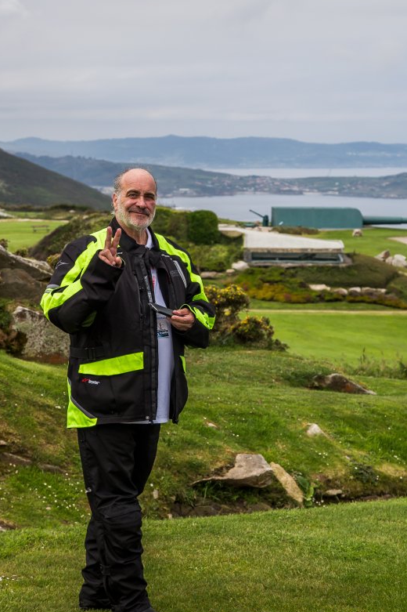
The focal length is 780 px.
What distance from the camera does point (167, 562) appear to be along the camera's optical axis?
7714mm

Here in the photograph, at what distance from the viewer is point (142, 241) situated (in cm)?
649

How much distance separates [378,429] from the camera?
55.4 ft

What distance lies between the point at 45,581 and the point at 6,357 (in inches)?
362

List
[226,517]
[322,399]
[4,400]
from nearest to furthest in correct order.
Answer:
[226,517] → [4,400] → [322,399]

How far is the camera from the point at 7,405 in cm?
1278

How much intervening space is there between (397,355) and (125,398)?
27.7 m

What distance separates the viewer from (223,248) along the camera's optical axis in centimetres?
5567

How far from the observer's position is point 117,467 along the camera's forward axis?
6053mm

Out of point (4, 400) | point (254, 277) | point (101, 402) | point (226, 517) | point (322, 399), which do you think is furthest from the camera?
point (254, 277)

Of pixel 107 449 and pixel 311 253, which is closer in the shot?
pixel 107 449

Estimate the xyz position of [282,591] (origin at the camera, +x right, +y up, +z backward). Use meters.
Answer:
(0.68, -2.47, -6.85)

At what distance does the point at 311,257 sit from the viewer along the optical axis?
177 feet

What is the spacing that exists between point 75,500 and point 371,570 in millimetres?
5099

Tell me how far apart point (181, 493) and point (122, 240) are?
22.6ft

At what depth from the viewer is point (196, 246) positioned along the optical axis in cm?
5712

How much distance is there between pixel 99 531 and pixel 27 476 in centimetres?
554

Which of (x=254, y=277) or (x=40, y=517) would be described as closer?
(x=40, y=517)

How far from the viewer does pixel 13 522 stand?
10072 mm

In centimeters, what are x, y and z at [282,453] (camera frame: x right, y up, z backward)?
(149, -276, -1475)

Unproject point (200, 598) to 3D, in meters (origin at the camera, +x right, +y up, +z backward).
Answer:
(-0.02, -2.44, -6.60)

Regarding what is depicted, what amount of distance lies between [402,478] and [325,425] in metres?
2.11

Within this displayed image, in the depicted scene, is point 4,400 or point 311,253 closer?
point 4,400
